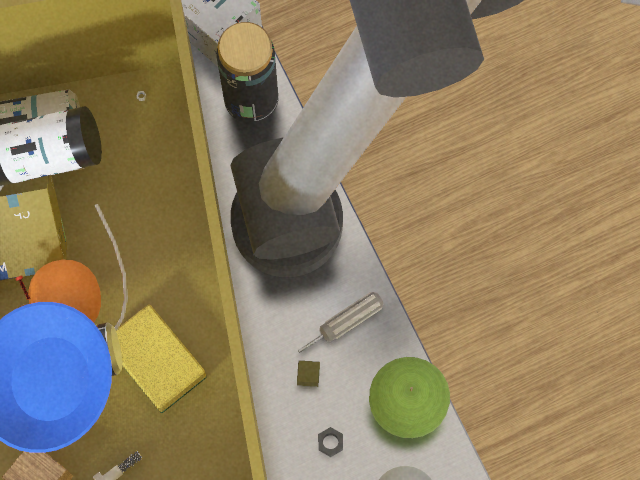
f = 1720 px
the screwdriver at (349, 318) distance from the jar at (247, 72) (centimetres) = 28
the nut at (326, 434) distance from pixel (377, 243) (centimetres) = 86
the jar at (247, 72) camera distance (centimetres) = 176
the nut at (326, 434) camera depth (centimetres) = 179
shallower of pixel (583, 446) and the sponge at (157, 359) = sponge at (157, 359)
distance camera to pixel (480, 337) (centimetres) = 258
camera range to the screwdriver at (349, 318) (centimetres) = 182
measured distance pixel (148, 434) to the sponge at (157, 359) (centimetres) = 8
